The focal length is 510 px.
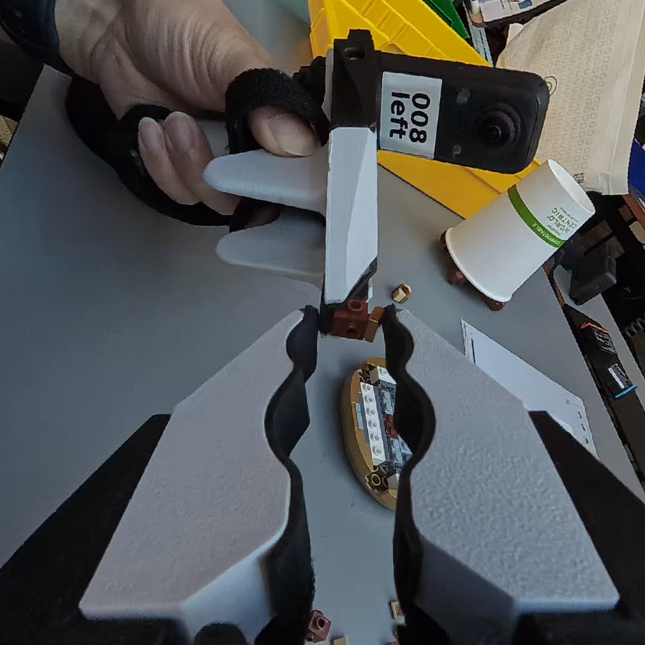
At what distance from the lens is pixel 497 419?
0.089 m

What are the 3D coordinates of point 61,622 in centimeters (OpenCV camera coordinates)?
(-3.1, 3.6, 6.2)

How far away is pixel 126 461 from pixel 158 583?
0.025m

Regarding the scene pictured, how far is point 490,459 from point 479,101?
0.693 feet

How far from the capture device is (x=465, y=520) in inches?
2.80

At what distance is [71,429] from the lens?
0.689 feet

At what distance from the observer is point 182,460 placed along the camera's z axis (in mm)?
85

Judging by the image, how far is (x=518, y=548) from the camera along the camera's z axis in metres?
0.066

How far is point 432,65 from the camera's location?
0.252 m

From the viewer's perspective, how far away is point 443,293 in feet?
1.542

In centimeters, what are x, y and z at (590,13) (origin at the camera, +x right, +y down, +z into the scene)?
(30.0, -33.8, 57.1)

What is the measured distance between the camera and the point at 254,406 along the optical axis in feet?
0.316

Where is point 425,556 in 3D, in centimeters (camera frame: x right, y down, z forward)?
(1.4, 3.2, 6.7)

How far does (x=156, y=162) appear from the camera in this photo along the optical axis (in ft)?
0.743
